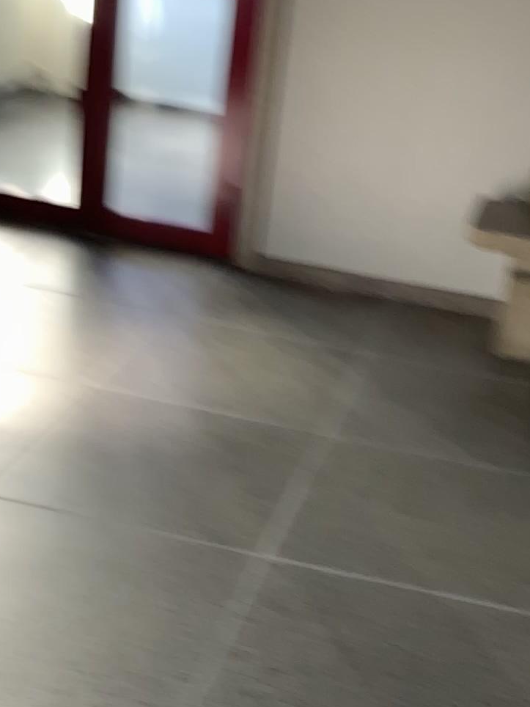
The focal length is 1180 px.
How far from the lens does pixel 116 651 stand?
2.29 m

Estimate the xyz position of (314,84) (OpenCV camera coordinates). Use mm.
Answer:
(183, -987, 4305)

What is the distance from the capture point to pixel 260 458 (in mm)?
3074

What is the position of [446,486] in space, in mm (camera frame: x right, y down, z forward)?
(470, 343, 3047)

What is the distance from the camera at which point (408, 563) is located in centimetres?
268

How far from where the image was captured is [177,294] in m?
4.19

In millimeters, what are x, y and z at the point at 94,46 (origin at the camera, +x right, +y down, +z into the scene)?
(-660, -1196, 4617)

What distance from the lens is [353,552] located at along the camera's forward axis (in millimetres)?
2697

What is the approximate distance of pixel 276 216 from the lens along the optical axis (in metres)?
4.49

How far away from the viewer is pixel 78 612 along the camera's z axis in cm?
239

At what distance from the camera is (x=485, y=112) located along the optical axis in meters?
4.17

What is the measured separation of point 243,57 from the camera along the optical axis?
4362mm
